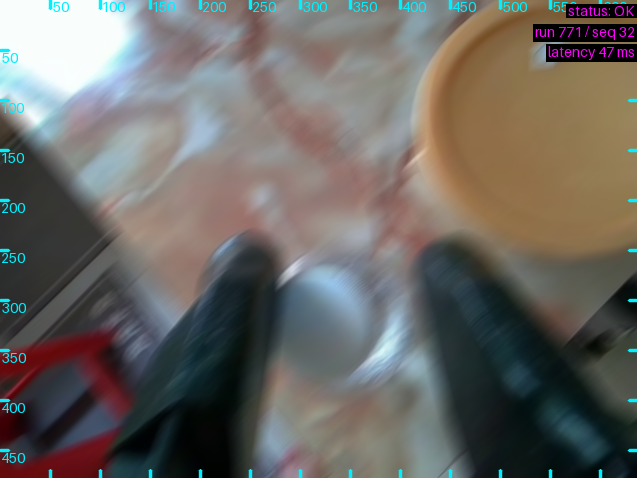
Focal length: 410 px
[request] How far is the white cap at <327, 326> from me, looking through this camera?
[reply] About 9.5 centimeters from the camera.
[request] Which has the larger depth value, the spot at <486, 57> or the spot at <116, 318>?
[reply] That's the spot at <116, 318>.
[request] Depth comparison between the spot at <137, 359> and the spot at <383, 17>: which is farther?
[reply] The spot at <137, 359> is farther.
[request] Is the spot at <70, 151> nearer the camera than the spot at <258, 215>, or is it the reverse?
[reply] The spot at <258, 215>.
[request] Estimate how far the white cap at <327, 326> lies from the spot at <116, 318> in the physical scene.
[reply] Straight line: 114.9 centimeters.
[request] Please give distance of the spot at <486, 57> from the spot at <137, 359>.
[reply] My estimate is 108.7 centimeters.
